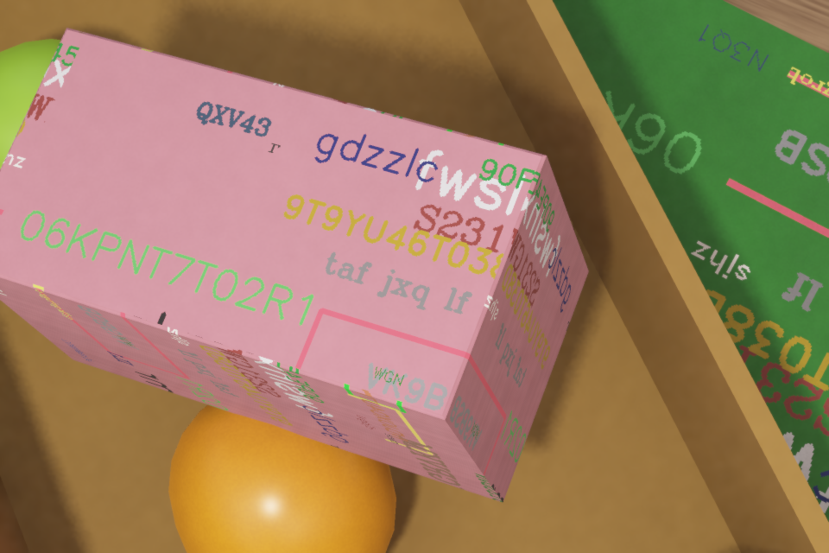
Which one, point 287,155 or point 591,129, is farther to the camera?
point 591,129

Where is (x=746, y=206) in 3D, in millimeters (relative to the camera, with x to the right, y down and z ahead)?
(103, -21, 578)

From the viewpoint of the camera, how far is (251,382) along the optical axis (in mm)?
444

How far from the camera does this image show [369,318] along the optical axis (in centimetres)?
41.4

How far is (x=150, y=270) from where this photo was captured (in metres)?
0.430

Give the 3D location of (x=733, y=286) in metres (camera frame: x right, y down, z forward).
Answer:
(0.097, 0.003, 0.569)

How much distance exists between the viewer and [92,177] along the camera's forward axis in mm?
442

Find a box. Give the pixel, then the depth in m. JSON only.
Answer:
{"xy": [290, 257], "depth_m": 0.424}

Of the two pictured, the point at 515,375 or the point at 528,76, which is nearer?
the point at 515,375

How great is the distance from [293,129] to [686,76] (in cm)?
19.7

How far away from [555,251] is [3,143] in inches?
6.59

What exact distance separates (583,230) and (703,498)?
3.43 inches

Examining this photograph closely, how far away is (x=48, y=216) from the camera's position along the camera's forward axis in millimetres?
441

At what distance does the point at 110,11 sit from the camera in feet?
1.961

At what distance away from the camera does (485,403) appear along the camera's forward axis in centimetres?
42.9

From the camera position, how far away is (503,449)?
456 mm

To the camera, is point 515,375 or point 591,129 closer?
point 515,375
